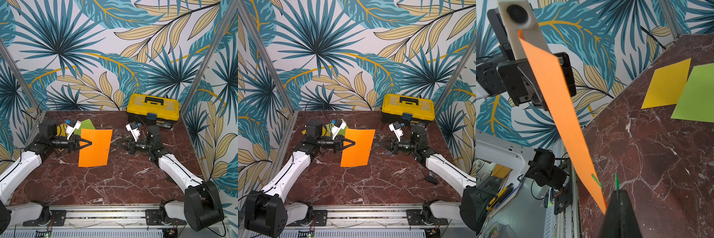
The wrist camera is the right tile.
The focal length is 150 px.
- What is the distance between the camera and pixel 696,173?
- Its depth is about 27.0cm.
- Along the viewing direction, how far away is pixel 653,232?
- That's 27.2cm.
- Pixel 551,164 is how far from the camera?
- Roughly 50.5cm from the viewpoint.
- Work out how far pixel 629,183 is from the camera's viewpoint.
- Depth: 37.3cm.
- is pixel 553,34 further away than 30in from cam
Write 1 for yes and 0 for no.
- 0
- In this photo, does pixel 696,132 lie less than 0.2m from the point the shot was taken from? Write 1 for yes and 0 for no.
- 0
